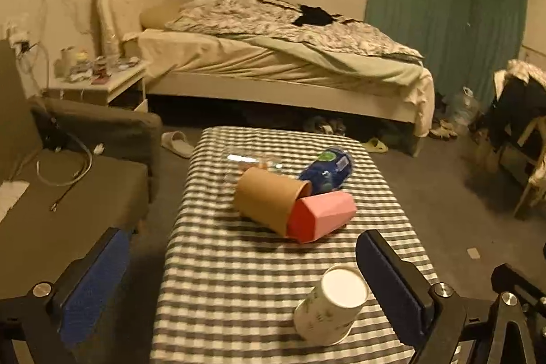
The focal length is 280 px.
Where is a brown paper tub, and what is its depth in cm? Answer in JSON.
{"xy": [270, 200], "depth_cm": 36.0}
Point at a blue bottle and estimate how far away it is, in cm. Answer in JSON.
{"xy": [327, 169], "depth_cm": 44.1}
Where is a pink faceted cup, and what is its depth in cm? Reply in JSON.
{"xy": [323, 215], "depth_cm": 35.5}
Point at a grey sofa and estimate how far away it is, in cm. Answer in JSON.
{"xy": [82, 212], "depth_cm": 64.8}
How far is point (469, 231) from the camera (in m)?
1.052
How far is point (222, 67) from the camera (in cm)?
149.3
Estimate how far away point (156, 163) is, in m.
0.919
